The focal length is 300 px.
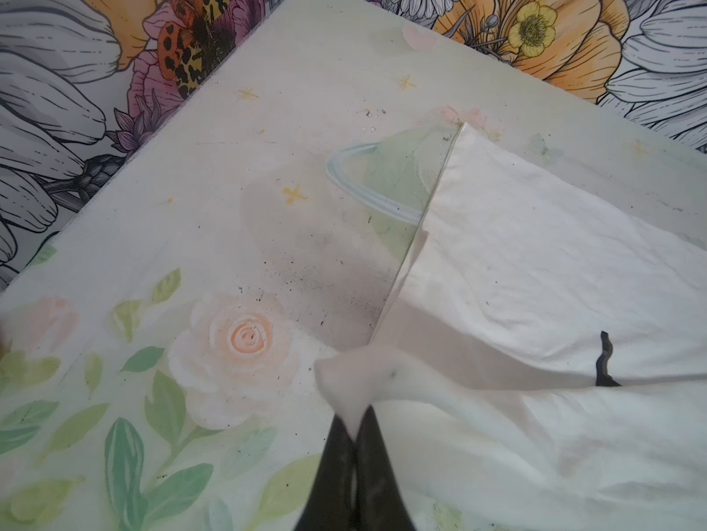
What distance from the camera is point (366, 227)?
29.3 cm

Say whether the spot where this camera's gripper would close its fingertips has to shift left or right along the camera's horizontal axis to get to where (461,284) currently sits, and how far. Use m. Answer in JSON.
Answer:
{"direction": "right", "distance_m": 0.104}

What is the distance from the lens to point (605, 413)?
243 mm

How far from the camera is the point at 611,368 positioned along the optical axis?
0.28 meters

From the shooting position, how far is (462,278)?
28.7cm

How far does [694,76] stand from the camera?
0.37 metres

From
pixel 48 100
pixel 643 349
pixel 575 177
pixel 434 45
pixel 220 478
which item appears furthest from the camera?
pixel 434 45

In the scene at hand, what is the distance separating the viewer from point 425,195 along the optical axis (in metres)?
0.32

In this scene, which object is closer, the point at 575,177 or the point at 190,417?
the point at 190,417

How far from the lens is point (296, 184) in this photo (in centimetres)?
29.9

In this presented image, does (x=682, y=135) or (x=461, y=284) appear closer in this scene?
(x=461, y=284)

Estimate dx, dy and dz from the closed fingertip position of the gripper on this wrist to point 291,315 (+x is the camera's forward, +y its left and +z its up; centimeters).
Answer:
(15.7, 5.2, 0.9)

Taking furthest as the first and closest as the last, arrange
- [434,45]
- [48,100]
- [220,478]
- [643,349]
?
[434,45], [643,349], [48,100], [220,478]

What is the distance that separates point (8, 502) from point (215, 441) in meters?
0.12

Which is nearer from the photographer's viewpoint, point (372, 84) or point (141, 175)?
point (141, 175)

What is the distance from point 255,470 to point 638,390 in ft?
1.04

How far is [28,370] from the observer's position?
214 millimetres

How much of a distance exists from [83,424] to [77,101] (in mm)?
250

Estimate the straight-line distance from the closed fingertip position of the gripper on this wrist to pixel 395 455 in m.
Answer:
0.13

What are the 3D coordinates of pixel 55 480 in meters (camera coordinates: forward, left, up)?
(0.195, 0.191, -0.128)

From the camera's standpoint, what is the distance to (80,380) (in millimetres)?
216

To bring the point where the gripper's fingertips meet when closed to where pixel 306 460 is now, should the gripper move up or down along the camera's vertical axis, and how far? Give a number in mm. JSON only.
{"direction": "down", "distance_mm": 82}

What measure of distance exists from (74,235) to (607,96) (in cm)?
65.7

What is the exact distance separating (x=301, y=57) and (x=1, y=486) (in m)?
0.44

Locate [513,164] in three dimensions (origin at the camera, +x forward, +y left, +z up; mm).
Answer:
(353, -192, 114)

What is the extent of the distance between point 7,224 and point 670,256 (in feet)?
2.16

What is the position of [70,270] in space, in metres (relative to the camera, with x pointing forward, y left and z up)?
(0.240, 0.227, -0.004)
